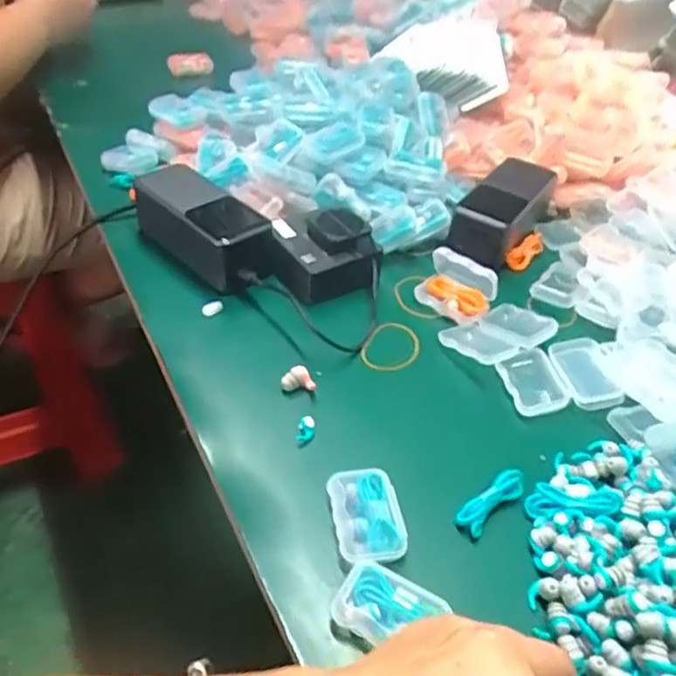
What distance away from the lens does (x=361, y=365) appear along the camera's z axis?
1.520ft

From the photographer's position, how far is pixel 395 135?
0.605 metres

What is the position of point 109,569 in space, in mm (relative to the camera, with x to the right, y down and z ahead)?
(-360, 364, 1025)

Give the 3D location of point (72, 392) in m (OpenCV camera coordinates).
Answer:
(-0.512, 0.106, 1.258)

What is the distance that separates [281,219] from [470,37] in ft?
1.496

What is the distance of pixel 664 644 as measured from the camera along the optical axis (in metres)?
0.292

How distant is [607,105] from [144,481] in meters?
0.867

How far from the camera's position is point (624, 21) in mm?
772

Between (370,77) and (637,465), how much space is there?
1.535 ft

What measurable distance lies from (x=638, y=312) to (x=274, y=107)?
363mm

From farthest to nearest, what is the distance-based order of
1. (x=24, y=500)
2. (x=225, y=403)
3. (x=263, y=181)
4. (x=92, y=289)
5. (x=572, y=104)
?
(x=24, y=500) → (x=92, y=289) → (x=572, y=104) → (x=263, y=181) → (x=225, y=403)

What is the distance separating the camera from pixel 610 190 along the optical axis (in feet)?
2.060

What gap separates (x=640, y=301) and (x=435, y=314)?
0.156 m

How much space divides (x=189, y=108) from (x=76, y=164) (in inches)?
9.17

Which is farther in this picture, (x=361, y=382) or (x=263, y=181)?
(x=263, y=181)

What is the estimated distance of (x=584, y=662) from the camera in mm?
311

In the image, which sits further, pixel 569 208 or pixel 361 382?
pixel 569 208

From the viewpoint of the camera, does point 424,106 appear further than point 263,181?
Yes

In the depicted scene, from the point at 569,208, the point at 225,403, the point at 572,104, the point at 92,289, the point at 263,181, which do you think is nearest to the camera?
the point at 225,403

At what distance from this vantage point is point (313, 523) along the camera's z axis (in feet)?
1.192

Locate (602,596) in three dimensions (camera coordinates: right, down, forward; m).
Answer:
(0.130, 0.127, 0.321)

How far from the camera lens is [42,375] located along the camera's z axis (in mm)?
1270

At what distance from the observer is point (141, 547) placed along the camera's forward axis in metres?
1.033
